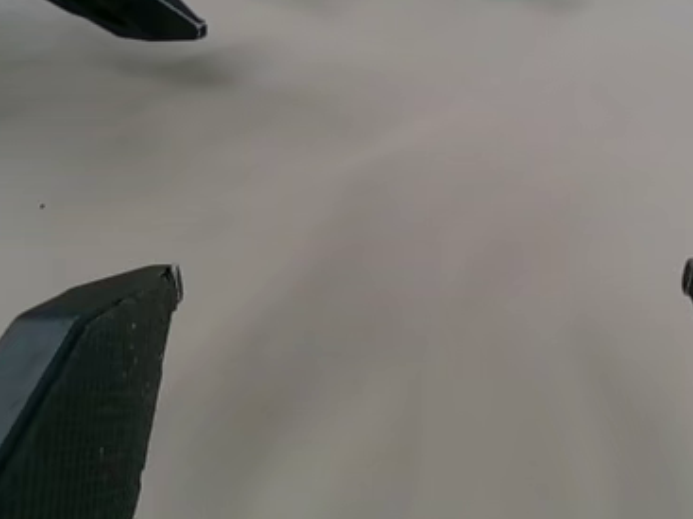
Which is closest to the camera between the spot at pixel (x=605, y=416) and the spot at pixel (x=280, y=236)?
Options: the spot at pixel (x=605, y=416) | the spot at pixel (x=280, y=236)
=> the spot at pixel (x=605, y=416)
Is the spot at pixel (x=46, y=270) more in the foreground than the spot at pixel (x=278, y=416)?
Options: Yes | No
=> No
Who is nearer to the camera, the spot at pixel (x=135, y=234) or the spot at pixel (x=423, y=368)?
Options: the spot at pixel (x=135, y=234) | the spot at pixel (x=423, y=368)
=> the spot at pixel (x=423, y=368)
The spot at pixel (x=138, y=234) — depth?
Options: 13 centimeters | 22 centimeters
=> 22 centimeters
